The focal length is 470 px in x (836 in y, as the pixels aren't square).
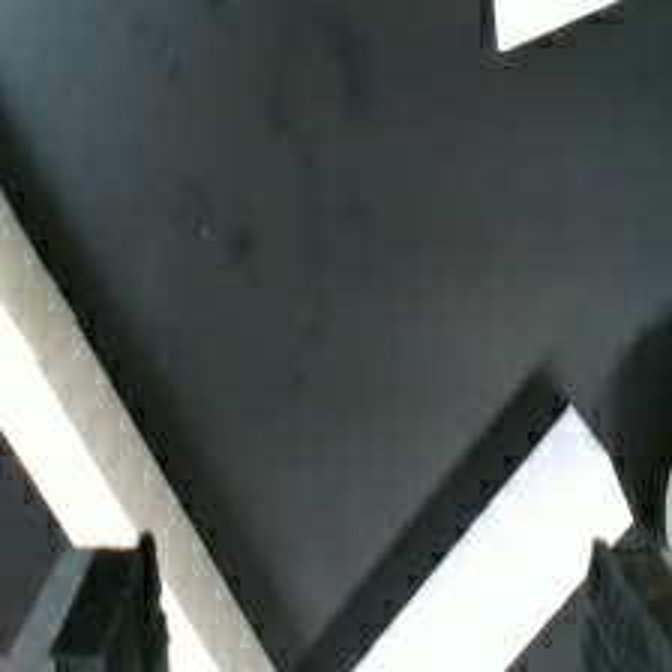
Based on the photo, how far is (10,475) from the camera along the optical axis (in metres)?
0.206

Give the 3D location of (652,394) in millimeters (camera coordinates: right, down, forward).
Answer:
(139, 16, 213)

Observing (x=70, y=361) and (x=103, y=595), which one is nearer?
(x=103, y=595)

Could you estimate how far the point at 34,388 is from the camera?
16.8 centimetres

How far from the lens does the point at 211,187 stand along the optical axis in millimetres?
190

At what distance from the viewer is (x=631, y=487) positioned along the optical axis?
220 millimetres

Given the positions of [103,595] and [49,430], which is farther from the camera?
[49,430]

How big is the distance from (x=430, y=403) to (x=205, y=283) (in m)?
0.101

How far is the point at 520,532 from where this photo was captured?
19.7 cm

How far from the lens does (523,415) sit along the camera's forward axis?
0.694 ft

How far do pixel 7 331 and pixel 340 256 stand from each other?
0.396ft

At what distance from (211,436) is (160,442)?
22 mm

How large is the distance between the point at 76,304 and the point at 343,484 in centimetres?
12.0

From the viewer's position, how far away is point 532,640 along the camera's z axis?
0.231 m

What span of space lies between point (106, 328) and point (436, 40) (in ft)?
0.488

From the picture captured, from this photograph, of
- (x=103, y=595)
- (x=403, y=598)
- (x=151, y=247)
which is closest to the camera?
(x=103, y=595)

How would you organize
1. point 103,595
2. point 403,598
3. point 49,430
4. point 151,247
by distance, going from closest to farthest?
point 103,595
point 49,430
point 151,247
point 403,598

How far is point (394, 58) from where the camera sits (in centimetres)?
18.5

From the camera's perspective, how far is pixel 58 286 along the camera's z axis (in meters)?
0.193

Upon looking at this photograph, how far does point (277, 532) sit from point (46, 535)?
4.01 inches

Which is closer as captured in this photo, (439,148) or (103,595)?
(103,595)

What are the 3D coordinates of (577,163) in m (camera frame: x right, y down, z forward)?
(0.097, -0.038, 0.194)

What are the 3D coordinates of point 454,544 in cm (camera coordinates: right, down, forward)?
(5.3, 5.6, 22.1)
